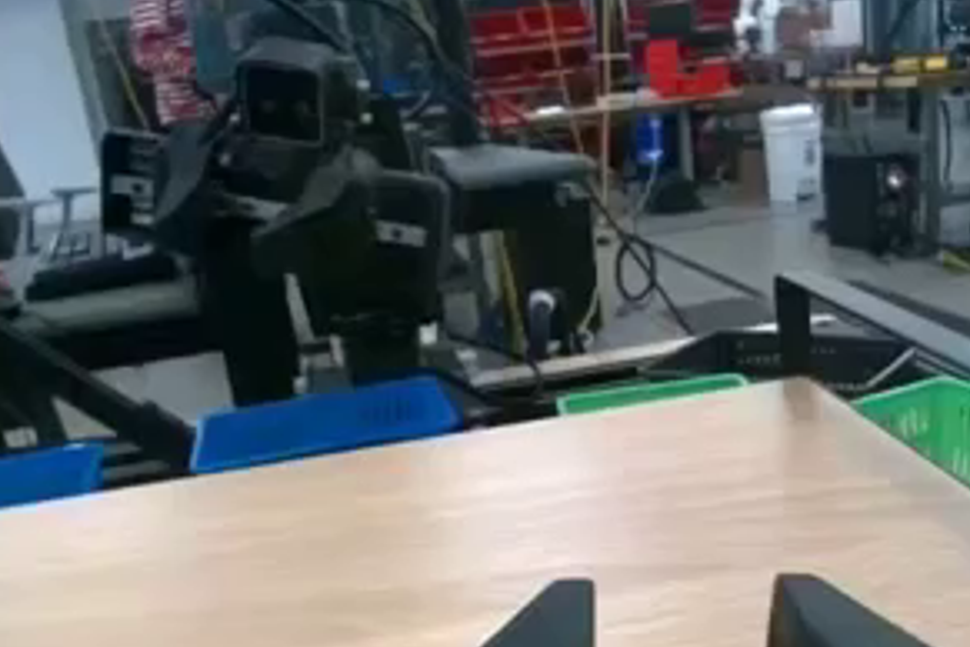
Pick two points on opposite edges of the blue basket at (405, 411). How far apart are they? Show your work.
True span ≈ 17.1 cm
Opposite edges: (198, 444), (448, 402)
Span in pixels = √((448 - 198)² + (444 - 402)²) = 254 px
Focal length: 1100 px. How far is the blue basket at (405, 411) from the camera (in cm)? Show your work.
Distance from the camera = focal length · true span / span in pixels = 1100 · 17.1 / 254 = 74.1 cm
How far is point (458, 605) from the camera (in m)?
0.264
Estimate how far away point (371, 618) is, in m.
0.262
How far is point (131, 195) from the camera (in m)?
0.595
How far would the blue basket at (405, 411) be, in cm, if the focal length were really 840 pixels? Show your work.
Distance from the camera = focal length · true span / span in pixels = 840 · 17.1 / 254 = 56.6 cm
